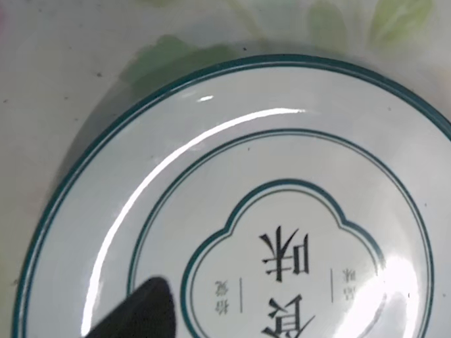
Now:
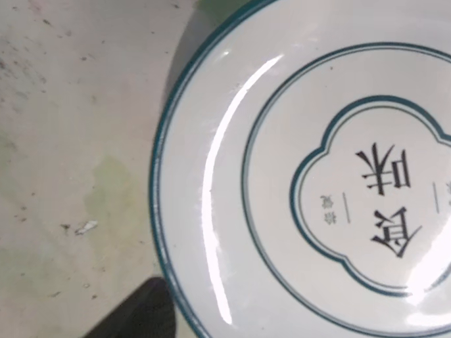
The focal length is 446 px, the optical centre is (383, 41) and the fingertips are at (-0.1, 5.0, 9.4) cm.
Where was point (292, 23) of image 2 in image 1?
[220, 101]
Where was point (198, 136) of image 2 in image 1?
[98, 209]
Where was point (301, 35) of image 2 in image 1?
[226, 114]
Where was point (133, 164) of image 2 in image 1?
[1, 242]
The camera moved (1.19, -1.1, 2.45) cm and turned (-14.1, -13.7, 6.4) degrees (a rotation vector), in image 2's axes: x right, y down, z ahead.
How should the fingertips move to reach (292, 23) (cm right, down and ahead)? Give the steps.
Same point in image 1: (220, 101)
Lens distortion: small
With the camera's turn undone = (220, 101) rotated by (14.1, 13.7, -6.4) degrees = (335, 1)
Disparity in x = 335 - 292 = 43 px
Pixels from centre = 335 - 383 = -48 px
Depth = (focal length * move right - pixels from centre * move ahead) / disparity = (446 * 1.19 - (-48) * 2.45) / 43 = (530.74 - (-117.6)) / 43 = 648.34 / 43 = 15.1 cm
Right of the camera = (x - centre x) * depth / focal length = (292 - 383) * 15.1 / 446 = -3.1 cm
Down from the camera = (y - centre y) * depth / focal length = (23 - 41) * 15.1 / 446 = -0.6 cm
Offset = (right, down, depth) - fingertips = (-3.1, -0.6, 15.1) - (-0.1, 5.0, 9.4) = (-3.0, -5.6, 5.7) cm
Between the fingers? no
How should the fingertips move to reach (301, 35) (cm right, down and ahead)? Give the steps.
Same point in image 1: (226, 114)
Lens distortion: small
With the camera's turn undone = (226, 114) rotated by (14.1, 13.7, -6.4) degrees = (342, 13)
Disparity in x = 342 - 301 = 41 px
Pixels from centre = 342 - 383 = -41 px
Depth = (focal length * move right - pixels from centre * move ahead) / disparity = (446 * 1.19 - (-41) * 2.45) / 41 = (530.74 - (-100.45)) / 41 = 631.19 / 41 = 15.4 cm
Right of the camera = (x - centre x) * depth / focal length = (301 - 383) * 15.4 / 446 = -2.8 cm
Down from the camera = (y - centre y) * depth / focal length = (35 - 41) * 15.4 / 446 = -0.2 cm
Offset = (right, down, depth) - fingertips = (-2.8, -0.2, 15.4) - (-0.1, 5.0, 9.4) = (-2.7, -5.2, 6.0) cm
Between the fingers? no
